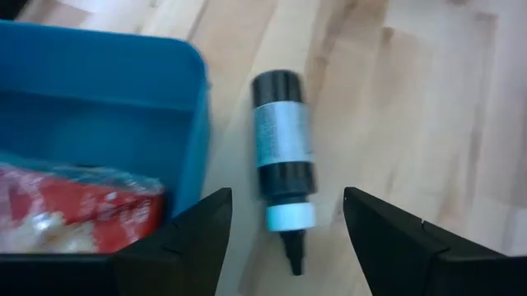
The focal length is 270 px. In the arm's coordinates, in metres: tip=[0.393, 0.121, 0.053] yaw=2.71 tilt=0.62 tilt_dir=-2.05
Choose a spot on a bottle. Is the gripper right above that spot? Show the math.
Bottle: pixel (284, 161)
Where the gripper would land: (282, 203)
Offset right in the picture ≈ 0.001 m
Offset up in the picture ≈ 0.022 m
Picture right, in the arm's axes = (cos(yaw), sin(yaw)) = (cos(2.71), sin(2.71)) = (-0.908, 0.418)
Picture up, in the arm's axes = (-sin(yaw), cos(yaw)) = (-0.418, -0.908)
Move = offset right · picture right + offset up · picture up = 0.001 · (-0.908, 0.418) + 0.022 · (-0.418, -0.908) = (-0.010, -0.020) m
New position = tip + move = (0.393, 0.121) + (-0.010, -0.020) = (0.383, 0.101) m
Distance to move = √((-0.010)² + (-0.020)²) = 0.022 m
Lined up (within 0.02 m)? 0.022 ≥ 0.02, so no
